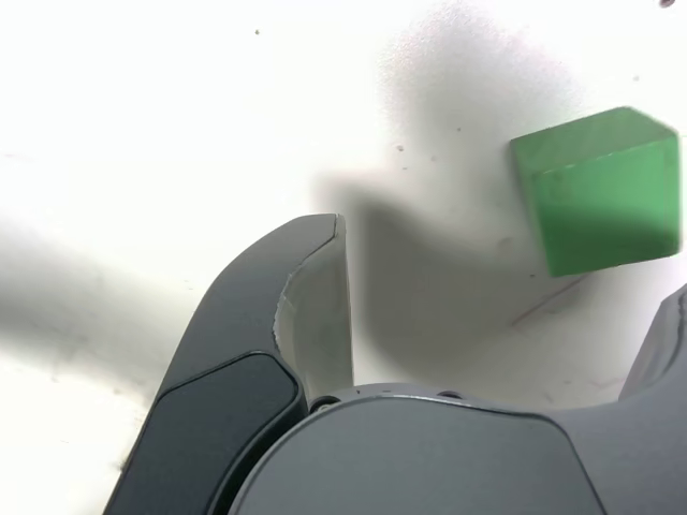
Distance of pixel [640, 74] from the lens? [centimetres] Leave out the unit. 14.3
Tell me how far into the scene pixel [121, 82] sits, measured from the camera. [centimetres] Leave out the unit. 18.1
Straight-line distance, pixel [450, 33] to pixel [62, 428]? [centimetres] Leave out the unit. 39.6
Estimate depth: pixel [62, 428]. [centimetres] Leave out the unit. 34.0
